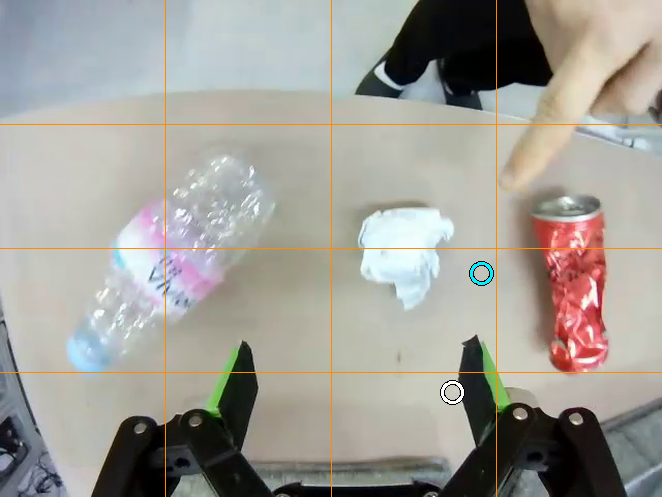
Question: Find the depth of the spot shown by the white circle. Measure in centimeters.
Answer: 27

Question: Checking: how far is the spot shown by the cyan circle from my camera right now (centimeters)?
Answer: 25

